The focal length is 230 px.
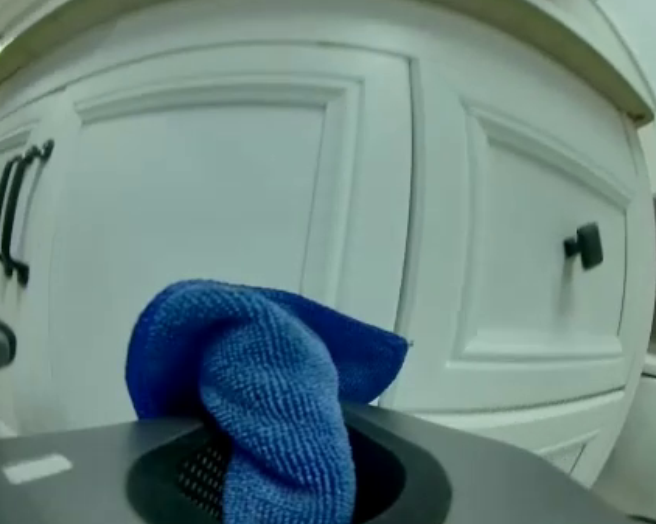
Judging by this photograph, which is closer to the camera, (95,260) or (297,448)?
(297,448)

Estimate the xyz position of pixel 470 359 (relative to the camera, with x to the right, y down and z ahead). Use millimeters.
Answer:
(83, 54, 120)

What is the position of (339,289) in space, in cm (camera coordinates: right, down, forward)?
(0.6, 1.4, 11.7)

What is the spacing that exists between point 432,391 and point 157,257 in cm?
17.4

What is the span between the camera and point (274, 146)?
0.401 feet

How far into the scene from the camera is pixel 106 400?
0.102 metres

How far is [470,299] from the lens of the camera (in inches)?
4.83

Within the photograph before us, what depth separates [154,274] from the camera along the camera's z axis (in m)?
0.112

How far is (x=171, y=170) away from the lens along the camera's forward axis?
117 mm

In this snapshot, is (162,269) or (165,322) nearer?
(165,322)

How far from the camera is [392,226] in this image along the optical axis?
12.0 centimetres

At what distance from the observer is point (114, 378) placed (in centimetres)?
10.4

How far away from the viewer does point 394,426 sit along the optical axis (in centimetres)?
6.6

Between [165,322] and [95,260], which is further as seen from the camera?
[95,260]

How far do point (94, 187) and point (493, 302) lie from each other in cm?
26.6

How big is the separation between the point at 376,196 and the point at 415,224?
0.025 metres

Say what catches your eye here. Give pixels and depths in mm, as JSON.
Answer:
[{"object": "door panel", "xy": [205, 198], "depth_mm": 118}, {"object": "cloth", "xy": [258, 370], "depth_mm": 58}]

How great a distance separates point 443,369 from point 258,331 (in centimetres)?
10.9
